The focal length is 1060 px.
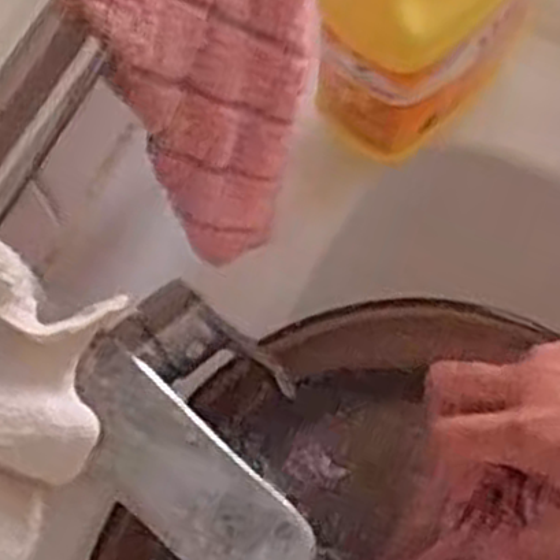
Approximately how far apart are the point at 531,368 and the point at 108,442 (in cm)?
20.8

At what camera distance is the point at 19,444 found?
1.093 ft

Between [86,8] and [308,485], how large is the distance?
0.340 metres

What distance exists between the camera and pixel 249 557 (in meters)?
0.367

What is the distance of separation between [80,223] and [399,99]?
18.9cm

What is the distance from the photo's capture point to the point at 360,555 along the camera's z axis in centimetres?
58.0

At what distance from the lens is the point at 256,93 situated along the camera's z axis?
41.7 cm

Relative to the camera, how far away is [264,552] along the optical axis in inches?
14.52

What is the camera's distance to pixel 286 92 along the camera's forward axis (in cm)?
42.9

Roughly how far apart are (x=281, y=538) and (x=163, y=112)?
15.5 cm

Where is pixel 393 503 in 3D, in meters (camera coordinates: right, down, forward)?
(0.062, 0.121, 0.585)

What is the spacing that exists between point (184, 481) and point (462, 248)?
1.231 ft

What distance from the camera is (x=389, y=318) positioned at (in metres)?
0.585

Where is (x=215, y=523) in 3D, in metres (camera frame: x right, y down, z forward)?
(-0.022, 0.083, 0.370)

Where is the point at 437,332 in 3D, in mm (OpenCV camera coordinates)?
(86, 28, 583)

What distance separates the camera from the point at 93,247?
60.3cm

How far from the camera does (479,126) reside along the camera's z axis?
66.9cm
